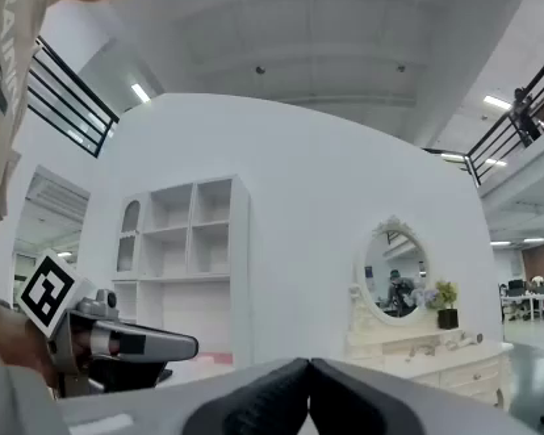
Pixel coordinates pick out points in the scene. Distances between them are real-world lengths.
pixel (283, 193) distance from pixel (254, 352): 1.14 meters
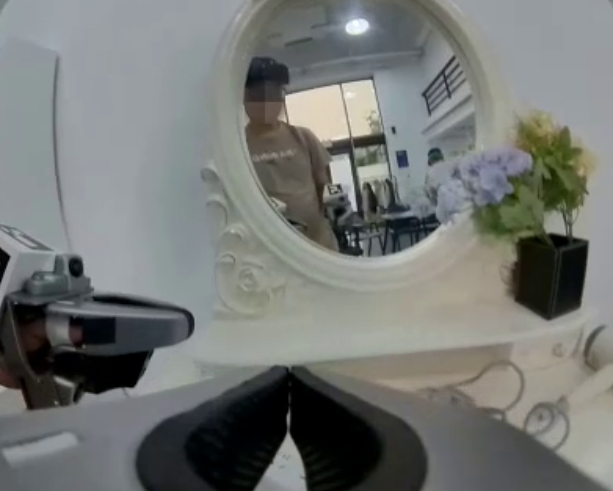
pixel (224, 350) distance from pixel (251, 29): 0.61 meters
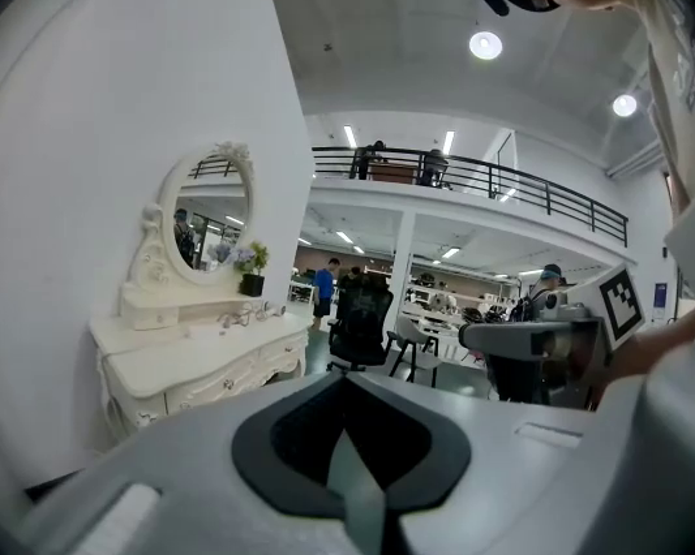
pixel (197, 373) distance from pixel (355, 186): 3.58 meters
